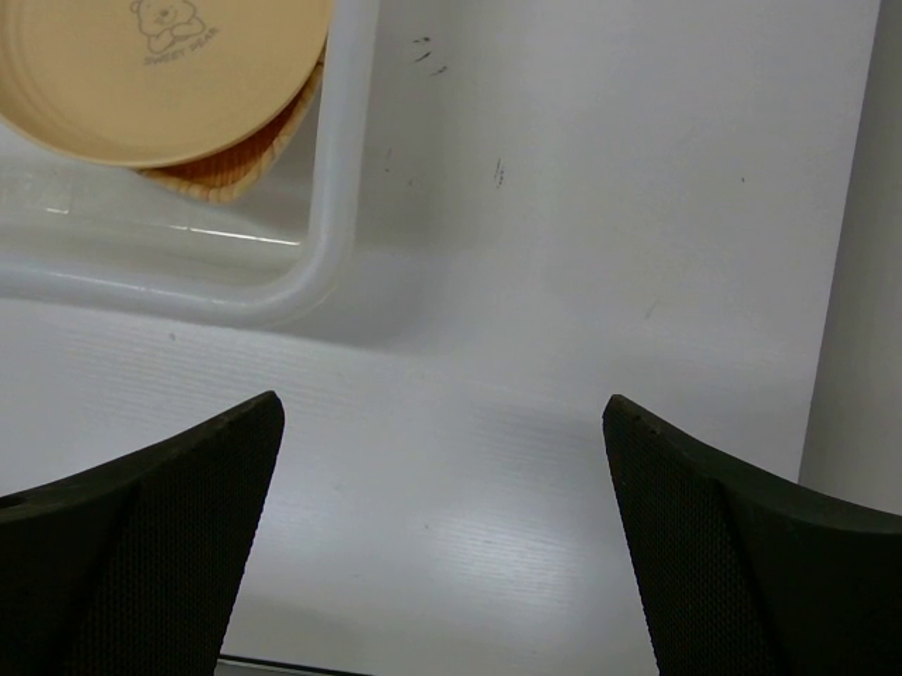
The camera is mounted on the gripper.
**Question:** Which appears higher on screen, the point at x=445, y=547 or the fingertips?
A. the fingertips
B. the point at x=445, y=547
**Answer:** A

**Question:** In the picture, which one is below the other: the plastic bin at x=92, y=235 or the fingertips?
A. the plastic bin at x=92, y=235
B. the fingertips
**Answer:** B

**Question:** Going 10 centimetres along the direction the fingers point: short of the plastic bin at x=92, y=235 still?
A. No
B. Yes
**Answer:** B

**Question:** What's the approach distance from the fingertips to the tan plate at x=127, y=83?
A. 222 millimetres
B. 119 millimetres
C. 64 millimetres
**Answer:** A

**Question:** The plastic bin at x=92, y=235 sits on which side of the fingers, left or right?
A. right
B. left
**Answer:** B

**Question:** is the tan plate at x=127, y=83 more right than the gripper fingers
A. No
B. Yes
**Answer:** A

